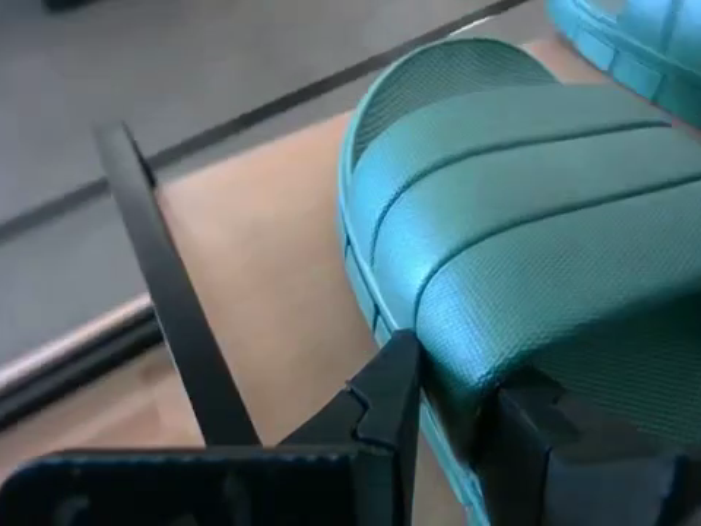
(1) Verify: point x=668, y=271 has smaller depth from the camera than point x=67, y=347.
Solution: Yes
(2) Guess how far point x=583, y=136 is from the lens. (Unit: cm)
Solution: 12.1 cm
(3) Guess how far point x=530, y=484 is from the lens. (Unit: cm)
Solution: 6.1 cm
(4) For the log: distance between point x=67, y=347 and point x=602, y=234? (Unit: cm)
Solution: 34.2 cm
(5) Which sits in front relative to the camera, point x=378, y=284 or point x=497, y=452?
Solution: Point x=497, y=452
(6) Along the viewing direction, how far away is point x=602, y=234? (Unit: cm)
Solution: 9.4 cm
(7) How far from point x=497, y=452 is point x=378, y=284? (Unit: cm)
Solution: 5.2 cm
